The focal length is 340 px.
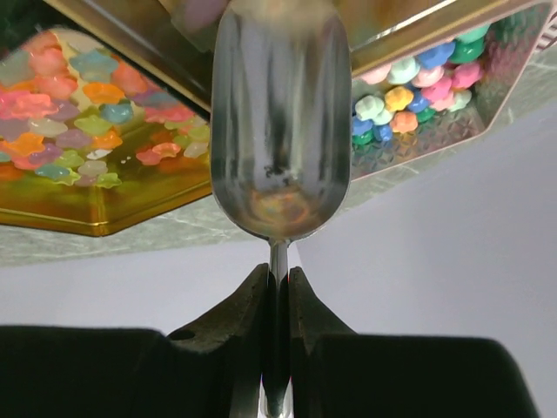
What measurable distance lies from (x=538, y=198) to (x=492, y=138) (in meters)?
0.11

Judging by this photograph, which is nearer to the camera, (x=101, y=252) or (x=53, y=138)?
(x=53, y=138)

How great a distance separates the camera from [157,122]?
250mm

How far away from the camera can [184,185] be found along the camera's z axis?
0.28 m

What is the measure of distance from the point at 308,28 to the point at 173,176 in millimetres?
193

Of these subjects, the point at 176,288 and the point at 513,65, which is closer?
the point at 513,65

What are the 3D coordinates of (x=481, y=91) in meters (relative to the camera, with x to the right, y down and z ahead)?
(0.168, -0.099, 0.290)

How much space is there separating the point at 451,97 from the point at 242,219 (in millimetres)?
253

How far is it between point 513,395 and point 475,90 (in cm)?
32.7

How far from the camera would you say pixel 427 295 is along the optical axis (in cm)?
58.8

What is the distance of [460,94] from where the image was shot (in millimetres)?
308

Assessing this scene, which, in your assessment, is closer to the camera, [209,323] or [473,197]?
[209,323]

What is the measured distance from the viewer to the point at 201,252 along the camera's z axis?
690 millimetres

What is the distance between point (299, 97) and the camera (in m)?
0.13

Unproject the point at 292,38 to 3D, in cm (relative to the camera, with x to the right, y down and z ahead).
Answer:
(0.3, -6.1, 12.3)

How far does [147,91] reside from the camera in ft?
0.71

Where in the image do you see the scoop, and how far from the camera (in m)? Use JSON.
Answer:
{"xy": [278, 122], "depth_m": 0.126}

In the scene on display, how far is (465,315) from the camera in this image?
537 millimetres
